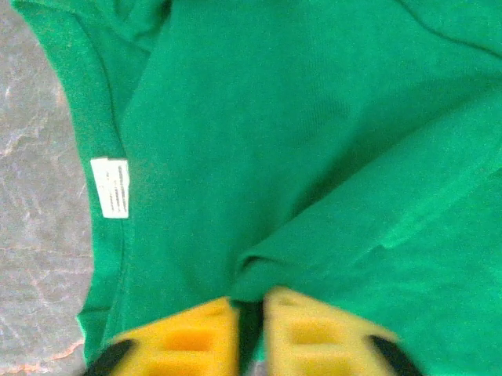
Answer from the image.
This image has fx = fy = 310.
Q1. you're the gripper. is the green t-shirt at (274, 117) less than 3.2 cm from your fingertips?
A1. no

Q2. how much further forward from the fingertips to the white neck label at (110, 189)
A2. 7.1 cm

Q3. For alignment with the white neck label at (110, 189), what lateral step should the arm take?
A3. left: 7.2 cm

